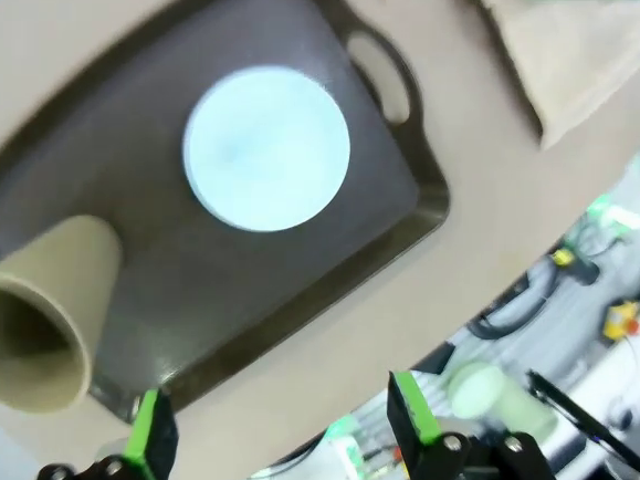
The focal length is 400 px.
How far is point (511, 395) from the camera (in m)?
0.666
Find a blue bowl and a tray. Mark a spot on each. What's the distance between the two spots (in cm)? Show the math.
Blue bowl: pixel (265, 147), depth: about 26.7 cm
Tray: pixel (334, 263), depth: about 37.4 cm
Difference in the image plane: about 9.6 cm
Depth difference = 37.4 - 26.7 = 10.7 cm
Distance = sqrt(difference in the image plane^2 + depth difference^2) = sqrt(9.6^2 + 10.7^2) = 14.4 cm
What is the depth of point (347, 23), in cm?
28.2
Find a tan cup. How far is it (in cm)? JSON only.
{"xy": [39, 317], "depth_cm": 24.1}
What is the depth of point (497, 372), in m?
0.650
